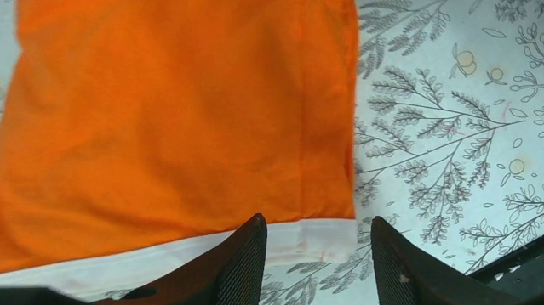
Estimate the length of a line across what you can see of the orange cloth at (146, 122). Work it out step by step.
True size ≈ 18.0 cm
Endpoints: (1, 122), (352, 122)
Apparent size = 352 - 1 = 351 px
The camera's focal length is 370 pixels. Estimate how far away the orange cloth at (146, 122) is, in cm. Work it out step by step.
Depth = focal length * true size / apparent size = 370 * 18.0 / 351 = 19.0 cm
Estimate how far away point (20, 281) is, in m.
0.187
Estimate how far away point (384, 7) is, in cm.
20.3
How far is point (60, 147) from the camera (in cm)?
18.3
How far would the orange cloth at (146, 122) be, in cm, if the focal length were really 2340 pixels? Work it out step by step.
Depth = focal length * true size / apparent size = 2340 * 18.0 / 351 = 120.0 cm
